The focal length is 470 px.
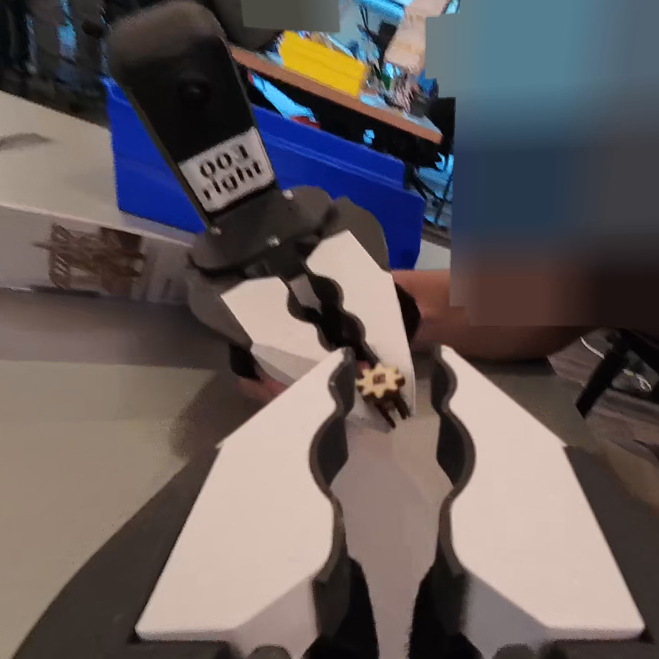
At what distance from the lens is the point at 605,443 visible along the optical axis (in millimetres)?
396

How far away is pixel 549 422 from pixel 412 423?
0.449 feet

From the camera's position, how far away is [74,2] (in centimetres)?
327.2

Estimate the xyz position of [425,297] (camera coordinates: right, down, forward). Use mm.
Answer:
(77, -22, 362)

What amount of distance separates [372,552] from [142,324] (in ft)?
0.699

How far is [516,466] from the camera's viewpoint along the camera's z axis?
0.274ft

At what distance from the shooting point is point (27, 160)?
21.80 inches

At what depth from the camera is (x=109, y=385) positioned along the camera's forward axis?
271mm

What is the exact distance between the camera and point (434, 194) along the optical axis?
4.788 m

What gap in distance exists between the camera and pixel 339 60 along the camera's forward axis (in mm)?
1791

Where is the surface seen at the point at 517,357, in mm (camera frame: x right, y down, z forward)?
(186, 29, 439)

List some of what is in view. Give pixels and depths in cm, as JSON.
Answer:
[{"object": "tiny wooden gear", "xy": [380, 382], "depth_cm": 15.0}]

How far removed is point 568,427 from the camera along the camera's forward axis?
0.362m
